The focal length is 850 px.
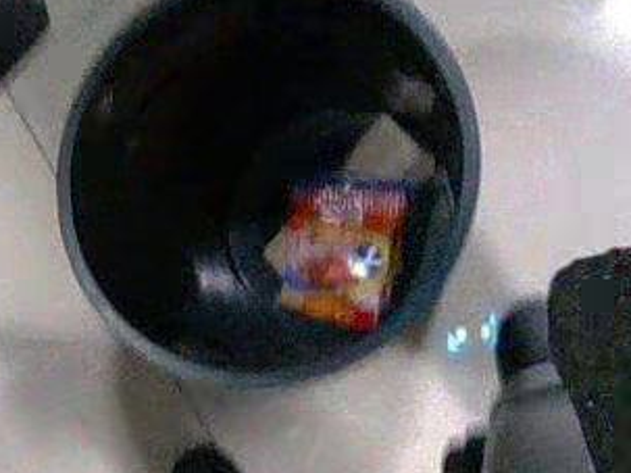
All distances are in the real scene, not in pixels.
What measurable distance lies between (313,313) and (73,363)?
24.6cm

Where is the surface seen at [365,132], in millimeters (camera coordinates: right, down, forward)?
(42, -90, 731)

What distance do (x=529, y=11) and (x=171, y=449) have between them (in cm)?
49.1

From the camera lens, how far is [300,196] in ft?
2.387

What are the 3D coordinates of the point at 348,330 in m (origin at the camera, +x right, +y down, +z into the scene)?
(0.026, 0.076, 0.694)

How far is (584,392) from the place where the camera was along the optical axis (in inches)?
4.04

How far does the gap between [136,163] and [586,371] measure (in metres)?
0.524

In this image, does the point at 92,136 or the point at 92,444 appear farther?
the point at 92,444

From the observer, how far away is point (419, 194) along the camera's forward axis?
0.710 metres

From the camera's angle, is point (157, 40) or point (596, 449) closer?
point (596, 449)

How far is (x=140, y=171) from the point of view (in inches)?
23.74

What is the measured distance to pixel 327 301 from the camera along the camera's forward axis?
27.53 inches

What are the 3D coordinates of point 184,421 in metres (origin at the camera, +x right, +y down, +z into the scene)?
(-0.118, 0.167, 0.752)

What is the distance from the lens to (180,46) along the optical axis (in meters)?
0.563

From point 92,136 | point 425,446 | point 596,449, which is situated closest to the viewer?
point 596,449

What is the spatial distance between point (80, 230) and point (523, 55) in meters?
0.407

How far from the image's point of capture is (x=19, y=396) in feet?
2.588

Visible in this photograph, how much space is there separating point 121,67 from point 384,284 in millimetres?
279

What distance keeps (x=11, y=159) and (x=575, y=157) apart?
52.8 centimetres

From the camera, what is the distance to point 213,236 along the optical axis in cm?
70.5

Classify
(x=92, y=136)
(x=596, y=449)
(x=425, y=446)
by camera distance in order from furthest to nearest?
(x=425, y=446)
(x=92, y=136)
(x=596, y=449)

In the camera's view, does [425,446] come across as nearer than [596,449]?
No

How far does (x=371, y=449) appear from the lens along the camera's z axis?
28.06 inches
